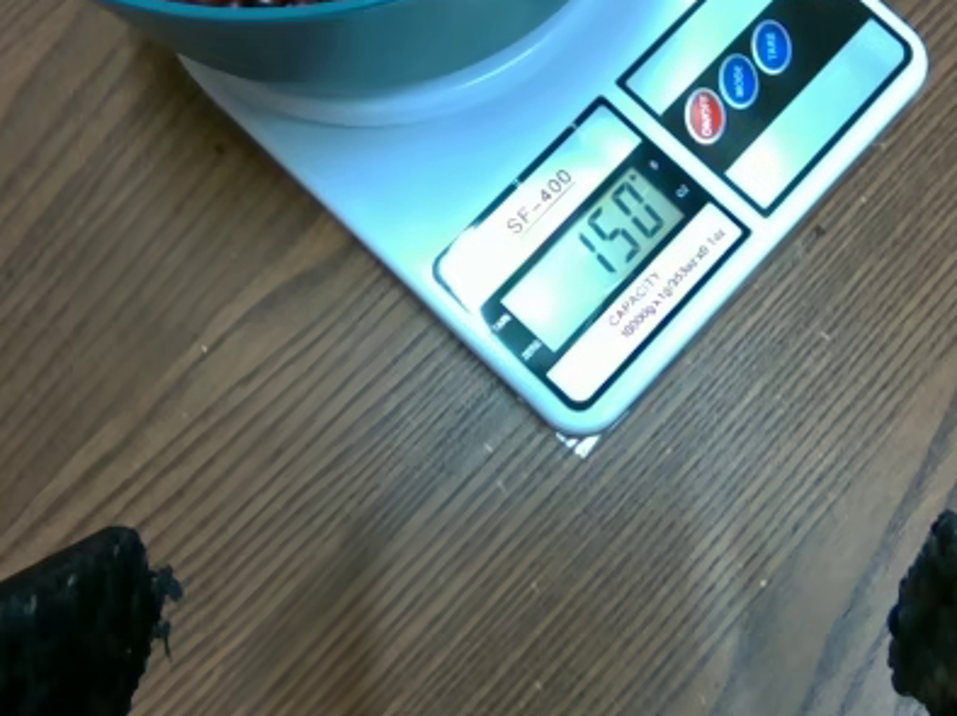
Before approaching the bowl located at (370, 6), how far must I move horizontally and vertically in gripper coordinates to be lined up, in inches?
1.1 left and 2.3 up
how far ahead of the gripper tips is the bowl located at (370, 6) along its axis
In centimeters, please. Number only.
7.4
